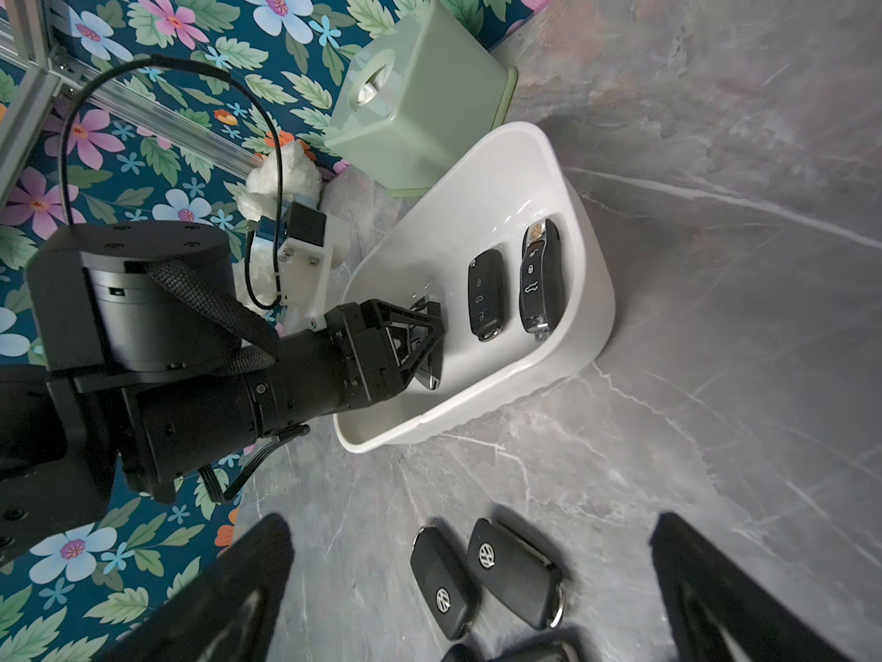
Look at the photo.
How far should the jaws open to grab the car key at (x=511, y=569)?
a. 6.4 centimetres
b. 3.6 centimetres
b. 3.6 centimetres
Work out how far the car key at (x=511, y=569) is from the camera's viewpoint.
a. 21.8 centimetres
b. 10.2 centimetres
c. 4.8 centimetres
a. 21.8 centimetres
